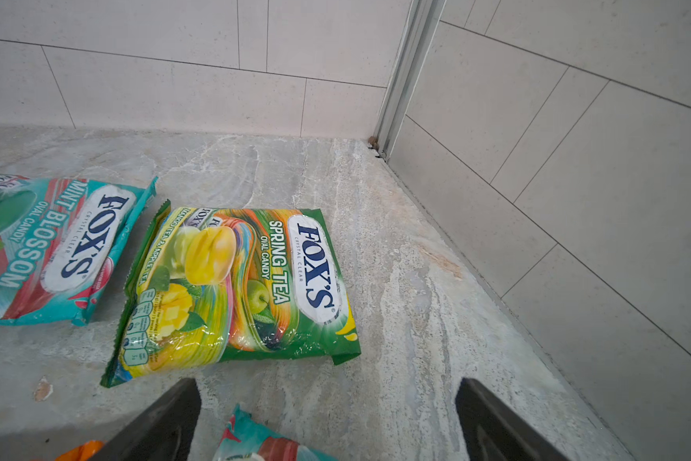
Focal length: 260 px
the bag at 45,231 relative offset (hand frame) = 7.5 inches left, then 0.5 inches up, then 4.3 inches forward
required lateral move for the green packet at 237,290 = left
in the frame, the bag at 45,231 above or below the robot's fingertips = above
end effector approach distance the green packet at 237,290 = 3.2 inches
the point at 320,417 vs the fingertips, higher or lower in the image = lower
